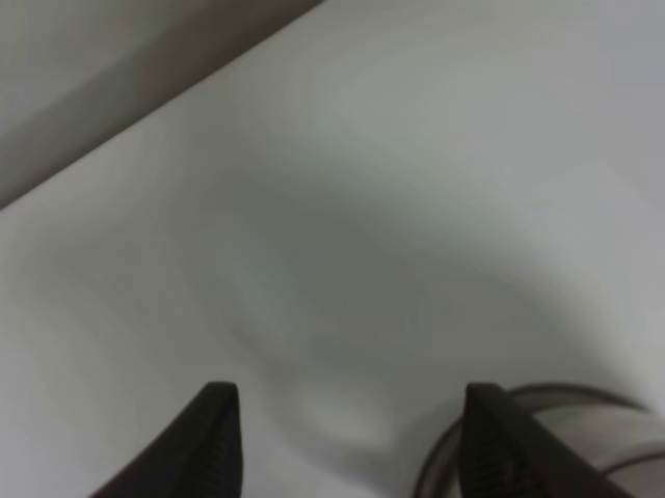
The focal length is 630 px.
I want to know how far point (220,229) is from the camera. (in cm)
21.7
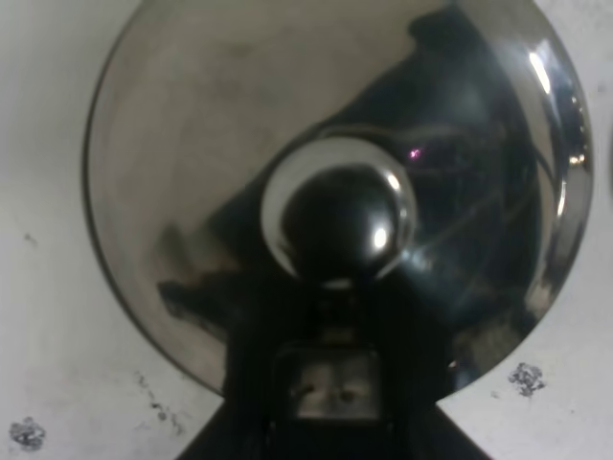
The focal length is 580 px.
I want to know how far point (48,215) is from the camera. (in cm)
18.2
